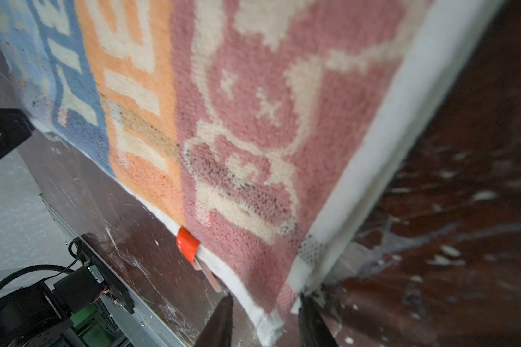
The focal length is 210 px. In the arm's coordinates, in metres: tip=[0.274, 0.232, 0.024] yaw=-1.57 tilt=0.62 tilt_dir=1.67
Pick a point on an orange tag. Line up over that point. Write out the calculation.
Orange tag: at (187, 242)
Going straight down, the gripper lands at: (265, 299)
Error right in the picture ≈ -0.050 m
Error up in the picture ≈ 0.007 m
Picture right, in the arm's axes = (cos(yaw), sin(yaw)) = (cos(-1.57), sin(-1.57)) = (0.001, -1.000)
Picture up, in the arm's axes = (-sin(yaw), cos(yaw)) = (1.000, 0.001)
Move = error right × picture right + error up × picture up = -0.050 × (0.001, -1.000) + 0.007 × (1.000, 0.001) = (0.007, 0.050) m
Goal = tip + move = (0.274, 0.232) + (0.007, 0.050) = (0.281, 0.282) m
Distance to move = √(0.007² + 0.050²) = 0.050 m
Lined up before the move (within 0.02 m)? 0.050 ≥ 0.02, so no
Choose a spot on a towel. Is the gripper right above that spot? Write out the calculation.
Towel: at (252, 108)
Going straight down, the gripper lands at: (265, 299)
Error right in the picture ≈ -0.006 m
Error up in the picture ≈ 0.078 m
Picture right, in the arm's axes = (cos(yaw), sin(yaw)) = (cos(-1.57), sin(-1.57)) = (0.001, -1.000)
Picture up, in the arm's axes = (-sin(yaw), cos(yaw)) = (1.000, 0.001)
Move = error right × picture right + error up × picture up = -0.006 × (0.001, -1.000) + 0.078 × (1.000, 0.001) = (0.078, 0.006) m
Goal = tip + move = (0.274, 0.232) + (0.078, 0.006) = (0.352, 0.238) m
Distance to move = √(0.078² + 0.006²) = 0.078 m
Lined up (within 0.02 m)? 0.078 ≥ 0.02, so no
